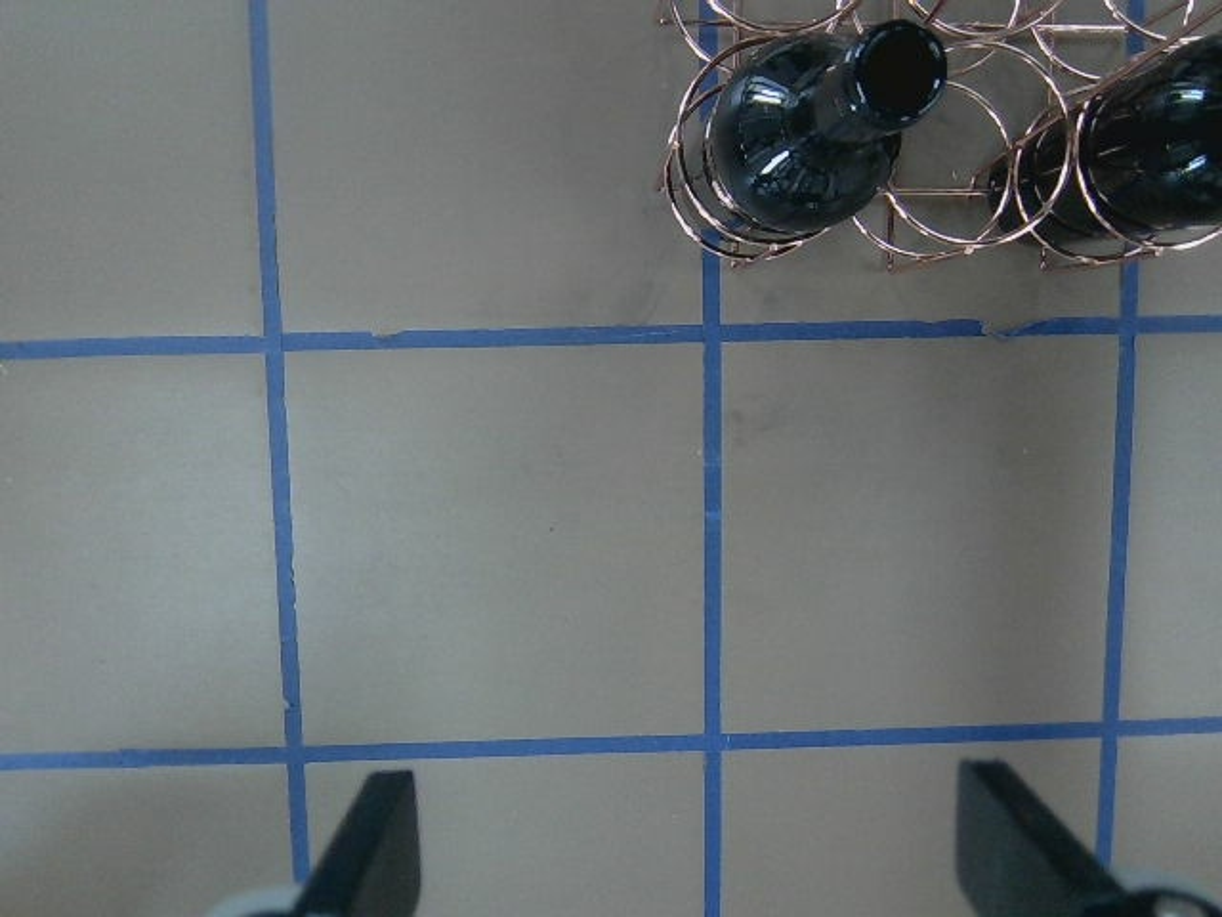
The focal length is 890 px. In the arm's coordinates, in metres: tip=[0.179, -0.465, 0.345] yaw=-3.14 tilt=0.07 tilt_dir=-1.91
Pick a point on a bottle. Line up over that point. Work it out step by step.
Bottle: pixel (808, 123)
Going straight down, the gripper lands at: (623, 533)
Gap right in the image ≈ 0.059 m
Gap up in the image ≈ 0.163 m
Image right, in the arm's axes = (cos(yaw), sin(yaw)) = (cos(-3.14), sin(-3.14)) = (-1.000, -0.002)
Image up, in the arm's axes = (-sin(yaw), cos(yaw)) = (0.002, -1.000)
Move = gap right × image right + gap up × image up = 0.059 × (-1.000, -0.002) + 0.163 × (0.002, -1.000) = (-0.059, -0.163) m
New position = tip + move = (0.179, -0.465) + (-0.059, -0.163) = (0.120, -0.628) m
Distance to move = √((-0.059)² + (-0.163)²) = 0.173 m
Lined up before the move (within 0.02 m)? 0.173 ≥ 0.02, so no
